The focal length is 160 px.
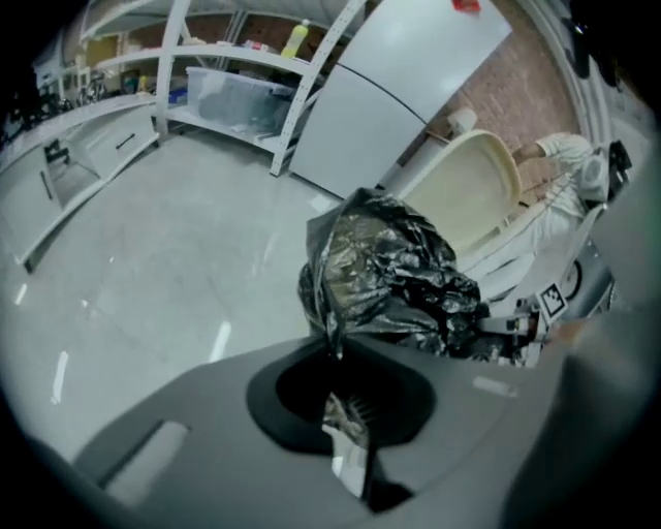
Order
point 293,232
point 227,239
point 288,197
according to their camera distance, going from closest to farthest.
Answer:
point 227,239 → point 293,232 → point 288,197

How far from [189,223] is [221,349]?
20.02 inches

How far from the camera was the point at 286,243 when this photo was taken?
0.69m

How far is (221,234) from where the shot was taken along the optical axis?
1.833 feet

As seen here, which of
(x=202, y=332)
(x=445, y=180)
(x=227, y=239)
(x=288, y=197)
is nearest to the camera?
(x=445, y=180)

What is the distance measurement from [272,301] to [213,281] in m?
0.23

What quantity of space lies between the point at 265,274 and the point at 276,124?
89.9cm

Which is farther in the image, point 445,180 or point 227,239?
point 227,239

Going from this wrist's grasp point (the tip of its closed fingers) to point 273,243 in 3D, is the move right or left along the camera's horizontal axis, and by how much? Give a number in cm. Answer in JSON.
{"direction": "left", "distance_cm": 26.6}

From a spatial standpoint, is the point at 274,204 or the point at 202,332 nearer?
the point at 202,332

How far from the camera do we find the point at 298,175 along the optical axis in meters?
0.90

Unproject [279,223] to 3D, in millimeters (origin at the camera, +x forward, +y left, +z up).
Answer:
(716, 254, 176)

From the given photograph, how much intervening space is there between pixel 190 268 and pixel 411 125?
1.16 meters

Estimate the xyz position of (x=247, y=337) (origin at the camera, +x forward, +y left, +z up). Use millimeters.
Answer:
(448, 280, -255)

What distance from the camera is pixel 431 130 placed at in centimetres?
96.8

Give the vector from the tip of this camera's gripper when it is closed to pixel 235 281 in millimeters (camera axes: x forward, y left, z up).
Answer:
(402, 358, -24)

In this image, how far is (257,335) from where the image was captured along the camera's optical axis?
465 mm

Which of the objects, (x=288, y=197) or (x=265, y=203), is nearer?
(x=265, y=203)

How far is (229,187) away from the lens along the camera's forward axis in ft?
2.22

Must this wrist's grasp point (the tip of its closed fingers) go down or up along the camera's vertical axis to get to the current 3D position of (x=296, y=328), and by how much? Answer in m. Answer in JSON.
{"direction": "down", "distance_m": 0.194}

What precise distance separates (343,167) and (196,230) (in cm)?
81.3

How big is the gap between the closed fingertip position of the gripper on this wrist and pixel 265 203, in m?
0.80

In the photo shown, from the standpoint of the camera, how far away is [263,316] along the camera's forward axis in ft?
1.65

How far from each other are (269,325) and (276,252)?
299 millimetres

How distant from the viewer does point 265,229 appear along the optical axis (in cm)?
66.7

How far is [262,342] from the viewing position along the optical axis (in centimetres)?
46.1

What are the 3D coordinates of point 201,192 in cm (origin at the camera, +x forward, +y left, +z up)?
(58.5, 62.6, 32.5)
